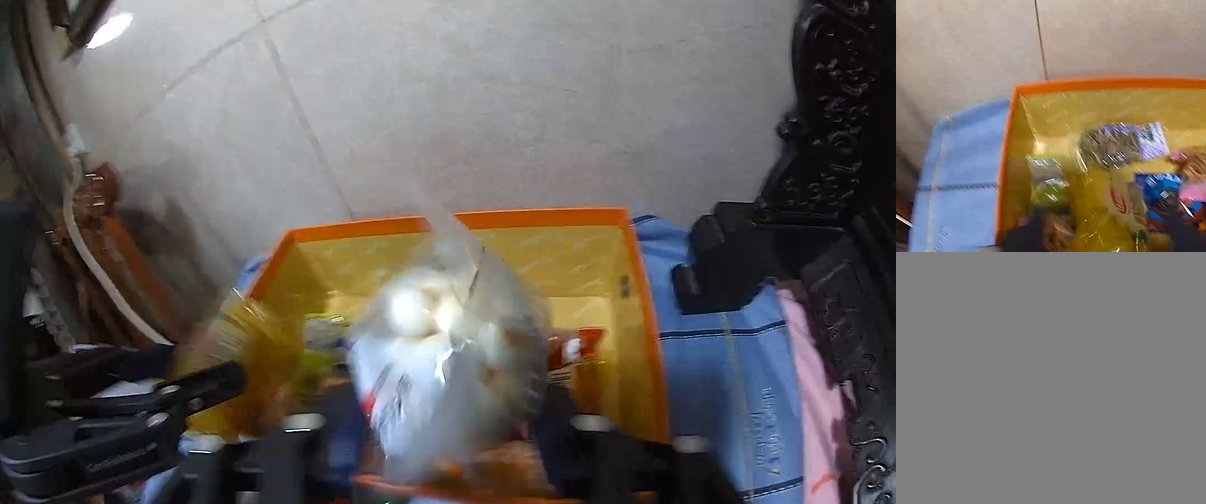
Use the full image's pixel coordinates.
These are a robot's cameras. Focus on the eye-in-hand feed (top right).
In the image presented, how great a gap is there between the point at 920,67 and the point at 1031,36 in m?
0.207

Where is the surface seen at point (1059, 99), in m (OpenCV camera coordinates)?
(0.010, -0.034, 0.297)

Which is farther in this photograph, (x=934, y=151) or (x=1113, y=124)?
(x=934, y=151)

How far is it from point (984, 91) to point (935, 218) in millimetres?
224

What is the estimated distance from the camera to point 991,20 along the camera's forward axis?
28.6 cm

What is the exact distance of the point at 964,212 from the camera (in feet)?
1.005

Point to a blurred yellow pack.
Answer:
(1099, 241)

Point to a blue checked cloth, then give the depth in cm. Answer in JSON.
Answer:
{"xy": [960, 160], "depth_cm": 36.4}

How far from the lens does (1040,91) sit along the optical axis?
28.6cm

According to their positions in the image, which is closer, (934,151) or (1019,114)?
(1019,114)

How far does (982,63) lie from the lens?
34.2 centimetres

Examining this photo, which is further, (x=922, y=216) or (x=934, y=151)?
(x=934, y=151)

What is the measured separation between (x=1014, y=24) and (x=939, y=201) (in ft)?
0.939

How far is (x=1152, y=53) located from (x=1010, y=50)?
0.701 ft

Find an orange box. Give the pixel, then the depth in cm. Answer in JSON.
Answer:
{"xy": [1128, 83], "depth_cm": 27.1}

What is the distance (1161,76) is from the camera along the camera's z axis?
0.337 m

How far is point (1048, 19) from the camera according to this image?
283mm

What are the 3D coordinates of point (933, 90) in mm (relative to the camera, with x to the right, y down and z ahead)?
(-225, -71, 384)

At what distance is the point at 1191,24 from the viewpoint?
25.6 cm

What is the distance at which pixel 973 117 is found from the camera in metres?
0.408
